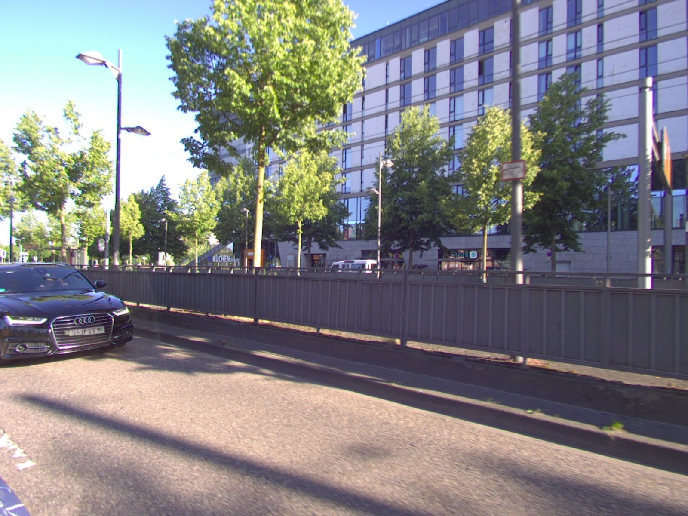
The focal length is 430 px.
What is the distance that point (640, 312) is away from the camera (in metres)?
3.91

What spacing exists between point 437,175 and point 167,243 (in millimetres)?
39597

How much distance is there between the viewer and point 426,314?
5.16m

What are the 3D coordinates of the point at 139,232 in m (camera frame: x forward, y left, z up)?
(36.76, 17.99, 2.15)

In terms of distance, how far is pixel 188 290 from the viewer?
838 cm

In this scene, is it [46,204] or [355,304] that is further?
[46,204]

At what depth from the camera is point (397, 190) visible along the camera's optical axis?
31.9 metres

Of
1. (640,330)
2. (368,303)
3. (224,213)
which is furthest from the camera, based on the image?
(224,213)

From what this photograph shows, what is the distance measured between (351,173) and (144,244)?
103 feet

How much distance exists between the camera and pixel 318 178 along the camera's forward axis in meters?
23.0

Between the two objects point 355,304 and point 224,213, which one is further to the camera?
point 224,213

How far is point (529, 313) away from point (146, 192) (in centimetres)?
6235

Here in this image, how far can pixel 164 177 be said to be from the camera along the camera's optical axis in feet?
192

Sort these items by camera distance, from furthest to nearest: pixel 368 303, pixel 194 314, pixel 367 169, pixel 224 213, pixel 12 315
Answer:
1. pixel 367 169
2. pixel 224 213
3. pixel 194 314
4. pixel 12 315
5. pixel 368 303

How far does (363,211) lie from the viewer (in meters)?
34.4

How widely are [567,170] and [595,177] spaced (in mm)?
1862

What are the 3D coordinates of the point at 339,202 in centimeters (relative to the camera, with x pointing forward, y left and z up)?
(3681, 43, 459)

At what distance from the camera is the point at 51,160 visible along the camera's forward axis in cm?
1335

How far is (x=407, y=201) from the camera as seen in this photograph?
35034mm

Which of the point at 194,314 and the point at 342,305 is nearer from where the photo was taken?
the point at 342,305

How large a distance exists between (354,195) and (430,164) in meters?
22.7

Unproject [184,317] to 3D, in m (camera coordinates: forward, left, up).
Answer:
(8.21, 3.11, -1.13)

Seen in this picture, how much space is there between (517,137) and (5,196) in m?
24.1
